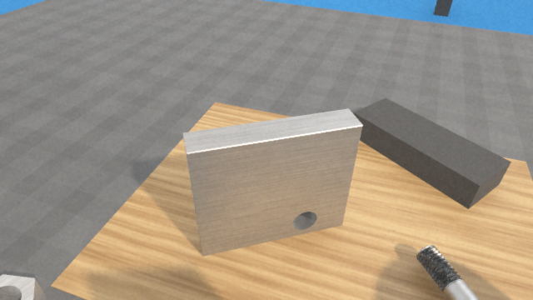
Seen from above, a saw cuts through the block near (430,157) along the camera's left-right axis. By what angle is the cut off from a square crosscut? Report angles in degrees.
37

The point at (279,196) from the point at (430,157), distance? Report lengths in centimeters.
15.5

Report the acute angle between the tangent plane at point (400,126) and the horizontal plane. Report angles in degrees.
0

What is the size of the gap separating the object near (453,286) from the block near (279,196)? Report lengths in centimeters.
5.8

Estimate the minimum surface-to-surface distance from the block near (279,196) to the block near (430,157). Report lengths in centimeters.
9.2

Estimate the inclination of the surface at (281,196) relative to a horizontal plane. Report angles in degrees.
90

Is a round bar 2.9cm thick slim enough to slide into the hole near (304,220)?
no

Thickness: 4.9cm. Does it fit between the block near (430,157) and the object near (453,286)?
yes

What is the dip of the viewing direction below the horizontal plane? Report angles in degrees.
38

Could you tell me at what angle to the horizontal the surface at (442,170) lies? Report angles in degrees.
89

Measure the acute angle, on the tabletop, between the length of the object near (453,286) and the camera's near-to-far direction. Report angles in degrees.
19

